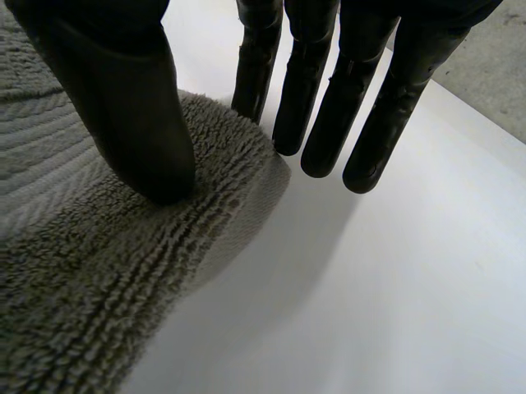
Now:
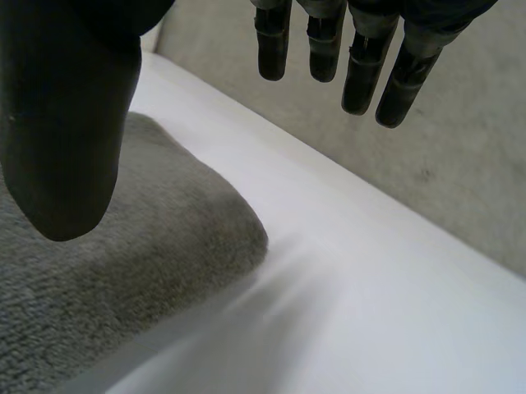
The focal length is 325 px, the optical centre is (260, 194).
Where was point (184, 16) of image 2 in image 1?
out of view
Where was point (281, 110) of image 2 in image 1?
out of view
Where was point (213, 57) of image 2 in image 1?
out of view
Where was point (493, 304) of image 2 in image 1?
[456, 142]
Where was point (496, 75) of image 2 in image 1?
out of view
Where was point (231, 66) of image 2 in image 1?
out of view
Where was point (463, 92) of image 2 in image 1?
out of view
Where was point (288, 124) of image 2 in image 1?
out of view
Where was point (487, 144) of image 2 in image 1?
out of view
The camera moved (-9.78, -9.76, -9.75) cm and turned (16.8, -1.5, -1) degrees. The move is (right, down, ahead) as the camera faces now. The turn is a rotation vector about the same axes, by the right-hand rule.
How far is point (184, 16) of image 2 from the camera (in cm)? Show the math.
In image 1: out of view, so can't triangulate
Depth ≈ 81.5 cm
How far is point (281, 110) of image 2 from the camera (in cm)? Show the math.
In image 1: out of view, so can't triangulate
Depth ≈ 73.0 cm
